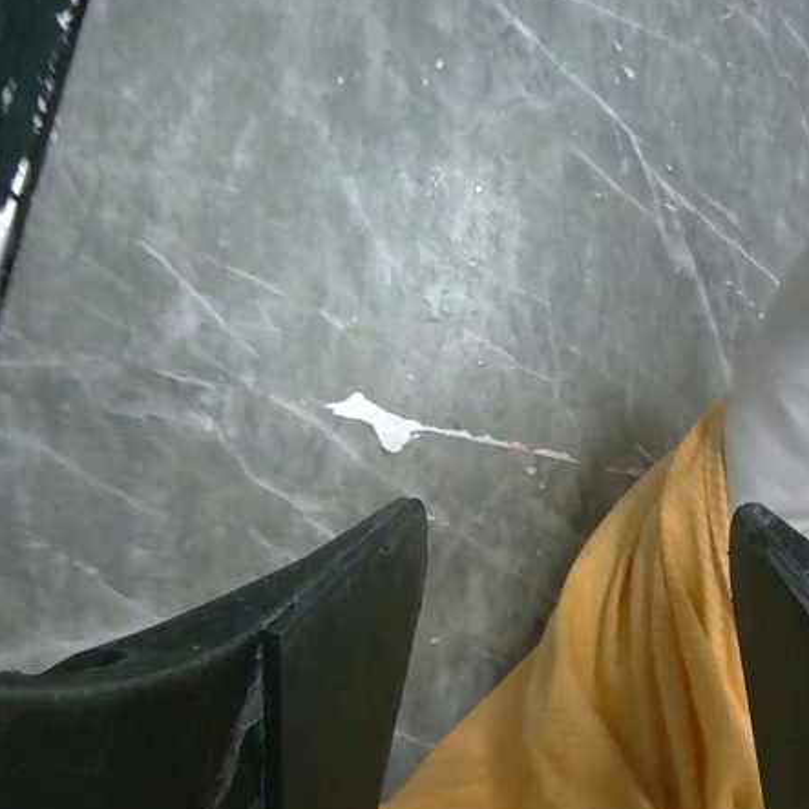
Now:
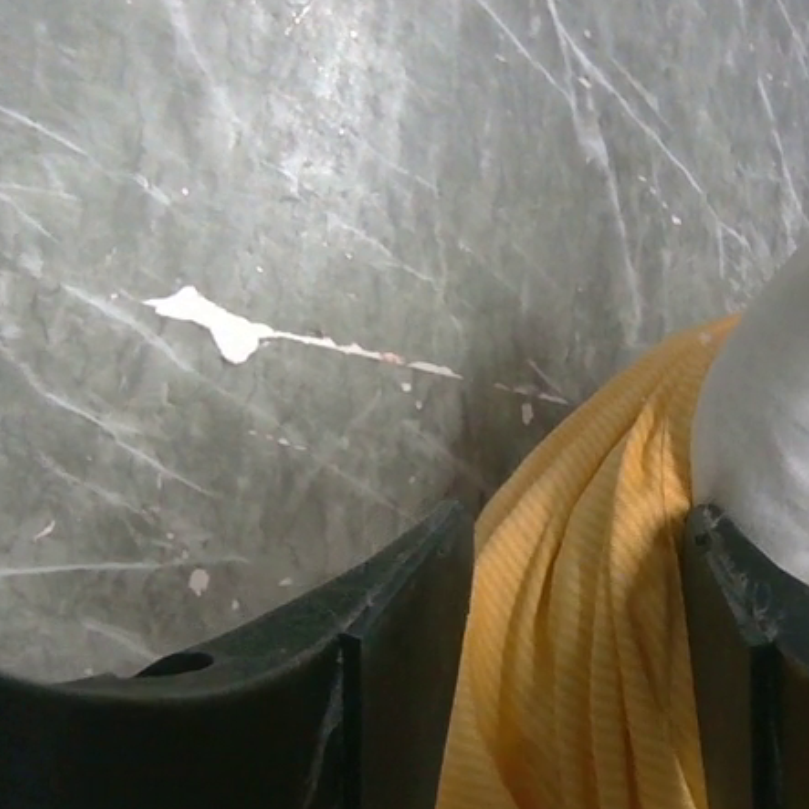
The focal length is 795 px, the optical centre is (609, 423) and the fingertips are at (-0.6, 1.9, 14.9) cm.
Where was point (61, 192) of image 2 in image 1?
[268, 326]
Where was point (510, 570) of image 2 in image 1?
[596, 588]
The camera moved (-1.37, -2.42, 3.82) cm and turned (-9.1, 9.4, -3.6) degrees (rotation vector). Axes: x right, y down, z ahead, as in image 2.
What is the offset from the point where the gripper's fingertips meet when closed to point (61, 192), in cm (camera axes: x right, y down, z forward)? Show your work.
Same point in image 1: (268, 326)
Lens distortion: small
With the camera's turn undone = (268, 326) rotated by (9.1, -9.4, 3.6) degrees = (96, 150)
Shift in y = 150 − 192 = -42 px
Pixels from centre = 150 − 423 = -273 px
Depth = (focal length × move down − pixels from centre × move ahead) ÷ shift = (795 × (-2.42) − (-273) × 3.82) ÷ (-42) = (-1923.9 − (-1042.86)) ÷ (-42) = -881.04 ÷ (-42) = 21.0 cm
Right of the camera ≈ -14.7 cm
Down from the camera ≈ -6.2 cm
Offset = (right, down, depth) − fingertips = (-14.7, -6.2, 21.0) − (-0.6, 1.9, 14.9) = (-14.1, -8.1, 6.1) cm
Between the fingers? no
